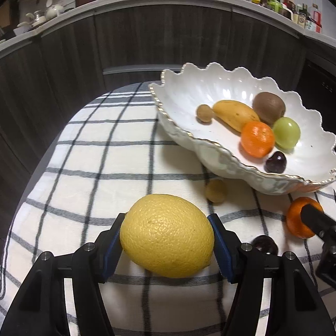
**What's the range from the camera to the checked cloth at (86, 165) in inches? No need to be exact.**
7 inches

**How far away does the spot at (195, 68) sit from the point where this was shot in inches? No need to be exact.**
10 inches

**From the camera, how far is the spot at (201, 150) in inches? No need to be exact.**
5 inches

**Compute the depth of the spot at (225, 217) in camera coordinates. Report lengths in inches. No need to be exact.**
6 inches

